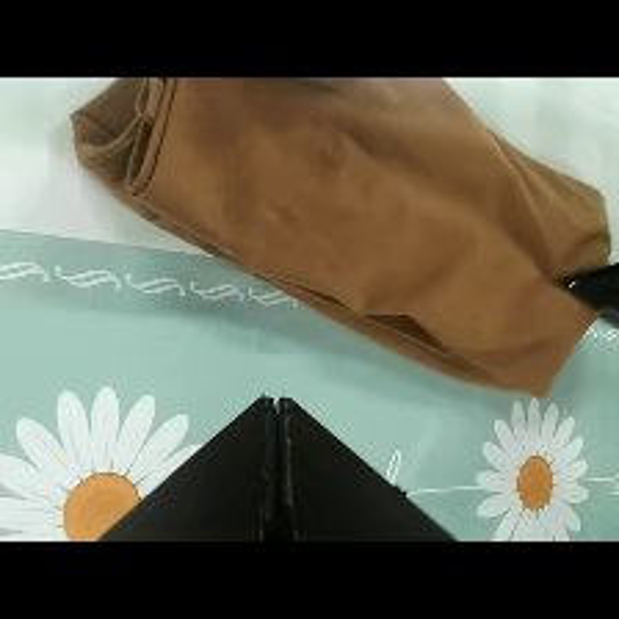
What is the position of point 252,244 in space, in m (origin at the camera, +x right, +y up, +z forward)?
(-0.019, 0.040, 0.347)

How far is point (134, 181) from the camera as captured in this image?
0.325 metres

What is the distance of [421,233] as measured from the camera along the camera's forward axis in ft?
1.260

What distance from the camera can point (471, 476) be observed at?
0.442m

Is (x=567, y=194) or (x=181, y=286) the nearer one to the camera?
(x=181, y=286)

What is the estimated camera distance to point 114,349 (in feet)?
1.073

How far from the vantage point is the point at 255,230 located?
34.7 centimetres

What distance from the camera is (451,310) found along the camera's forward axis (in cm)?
40.2

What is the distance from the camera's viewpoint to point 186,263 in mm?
350

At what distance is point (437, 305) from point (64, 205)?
0.714ft

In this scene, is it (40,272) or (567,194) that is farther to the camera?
(567,194)

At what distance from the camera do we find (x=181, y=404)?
0.342 meters

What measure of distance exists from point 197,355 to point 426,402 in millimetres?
161

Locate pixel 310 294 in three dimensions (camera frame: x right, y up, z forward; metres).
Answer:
(0.013, 0.015, 0.380)

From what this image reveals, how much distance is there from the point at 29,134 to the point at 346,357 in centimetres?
21.0

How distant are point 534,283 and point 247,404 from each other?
20.9cm

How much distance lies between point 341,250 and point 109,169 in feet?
0.425

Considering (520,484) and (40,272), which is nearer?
(40,272)

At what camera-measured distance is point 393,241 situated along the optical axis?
0.378 meters

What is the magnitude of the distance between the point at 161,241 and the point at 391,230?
5.07 inches

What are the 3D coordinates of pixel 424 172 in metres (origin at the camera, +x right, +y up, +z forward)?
(0.080, 0.087, 0.391)
